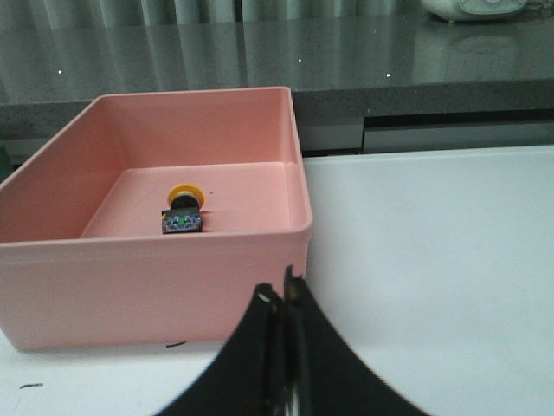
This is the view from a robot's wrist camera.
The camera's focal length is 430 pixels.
Operator: Which would the camera see as farther away: the spot at (381, 161) or the spot at (222, 248)?
Robot: the spot at (381, 161)
Operator: I need to know: is the spot at (132, 28) nearer the camera than the spot at (483, 234) is?
Robot: no
Operator: What's the distance to the spot at (535, 115) from the camera position (meters)?
Robot: 0.586 meters
Operator: Where along the depth axis is the spot at (244, 199), counting from the camera (meters)?
Robot: 0.501 meters
Operator: Estimate, in the real 3D scene, the distance from the spot at (535, 115) to the spot at (222, 248). [meters]
Robot: 0.519 meters
Operator: How far does the spot at (113, 367) lie from the point of view of this shot (meters)?
Robot: 0.308 meters
Operator: how far is it the spot at (483, 234) to the spot at (132, 28)
[meters]
Robot: 0.941 meters
